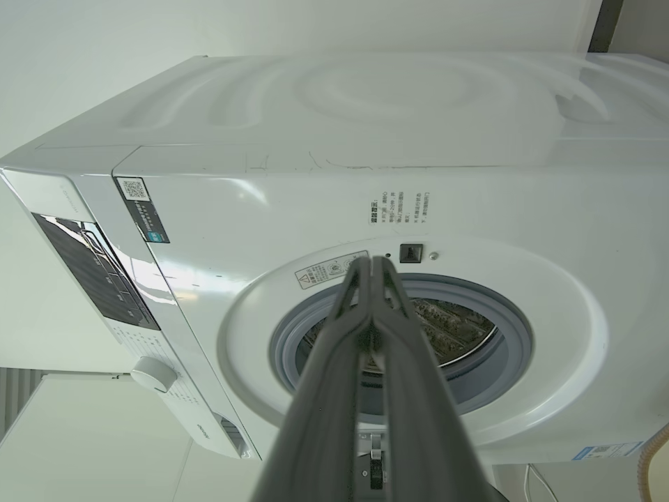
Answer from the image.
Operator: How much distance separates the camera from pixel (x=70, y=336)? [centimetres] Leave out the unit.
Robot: 127.9
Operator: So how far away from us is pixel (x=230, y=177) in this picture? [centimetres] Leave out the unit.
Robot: 27.6
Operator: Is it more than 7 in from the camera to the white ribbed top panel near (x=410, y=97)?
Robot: yes
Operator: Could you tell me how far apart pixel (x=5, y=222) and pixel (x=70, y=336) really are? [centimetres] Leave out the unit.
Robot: 47.9
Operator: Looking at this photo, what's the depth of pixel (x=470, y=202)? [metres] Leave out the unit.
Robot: 0.269
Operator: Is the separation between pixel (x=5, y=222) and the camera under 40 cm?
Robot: no
